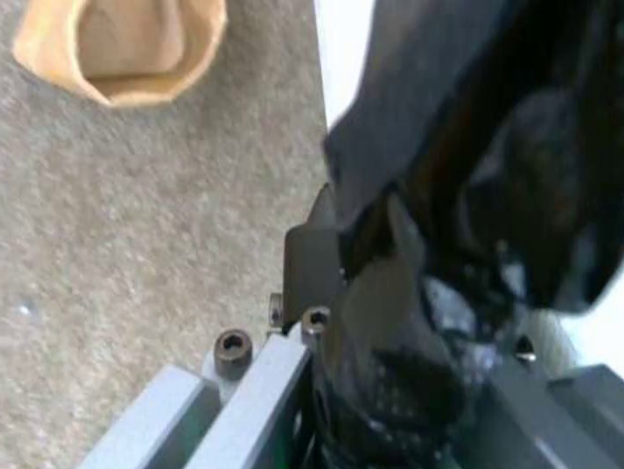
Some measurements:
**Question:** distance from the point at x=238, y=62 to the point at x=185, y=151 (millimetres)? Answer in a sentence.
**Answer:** As the crow flies, the point at x=238, y=62 to the point at x=185, y=151 is 55 millimetres.

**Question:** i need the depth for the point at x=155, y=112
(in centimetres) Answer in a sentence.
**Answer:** The point at x=155, y=112 has a depth from the camera of 26 centimetres.

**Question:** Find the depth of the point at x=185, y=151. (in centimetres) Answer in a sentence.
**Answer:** In camera coordinates, the point at x=185, y=151 has a depth of 26 centimetres.

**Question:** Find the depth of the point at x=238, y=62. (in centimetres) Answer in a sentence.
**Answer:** The point at x=238, y=62 appears at a camera distance of 27 centimetres.

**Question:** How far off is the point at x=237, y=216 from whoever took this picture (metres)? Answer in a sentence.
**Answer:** The point at x=237, y=216 lies at roughly 0.28 metres from the camera.

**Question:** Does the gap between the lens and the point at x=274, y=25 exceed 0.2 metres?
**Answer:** yes

